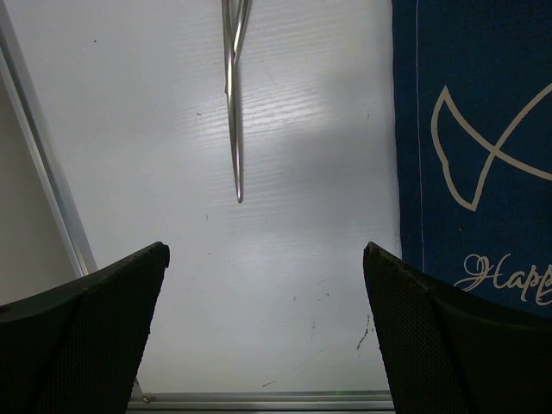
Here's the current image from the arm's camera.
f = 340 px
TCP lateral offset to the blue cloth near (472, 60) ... 5.7in right
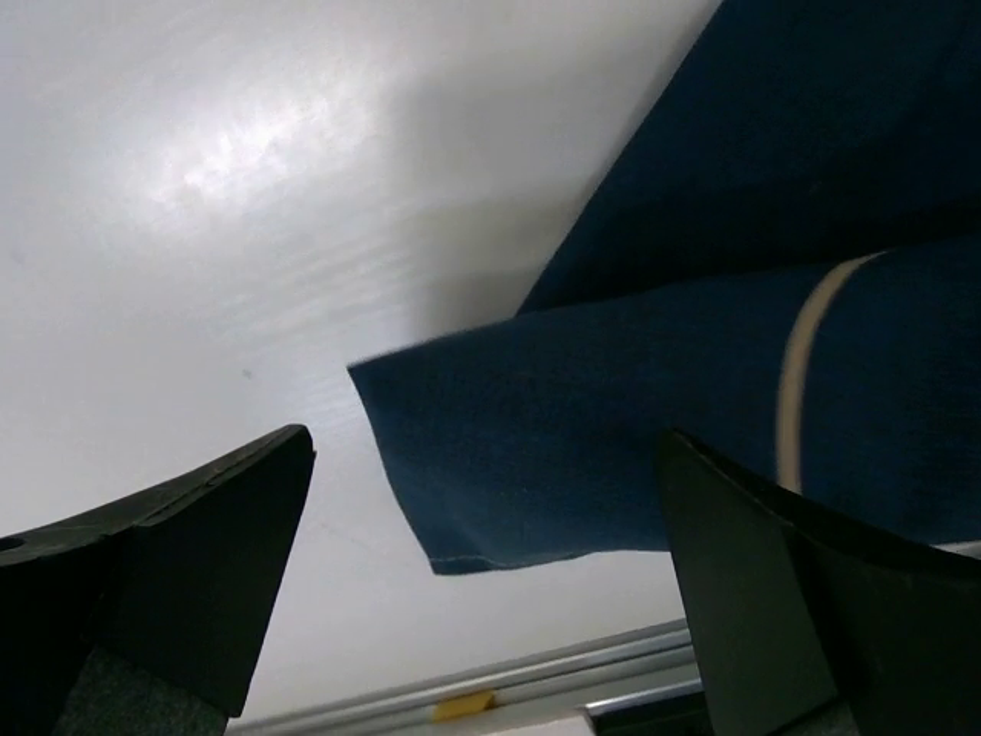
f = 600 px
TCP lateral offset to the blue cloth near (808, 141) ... 3.9in right
